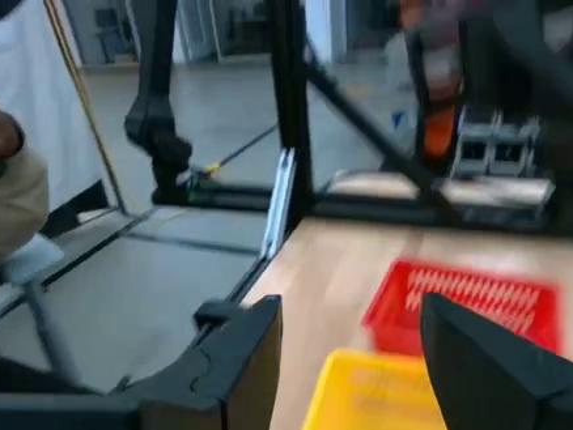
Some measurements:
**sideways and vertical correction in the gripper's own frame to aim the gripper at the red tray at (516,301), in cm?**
right 18.4 cm, down 14.0 cm

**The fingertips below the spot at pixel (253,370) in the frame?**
no

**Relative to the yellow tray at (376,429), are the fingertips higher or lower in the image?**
higher

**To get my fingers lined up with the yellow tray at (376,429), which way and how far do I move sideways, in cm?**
right 4.2 cm

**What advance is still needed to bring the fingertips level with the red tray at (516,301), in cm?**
approx. 25.5 cm

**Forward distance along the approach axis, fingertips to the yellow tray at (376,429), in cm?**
approx. 15.8 cm

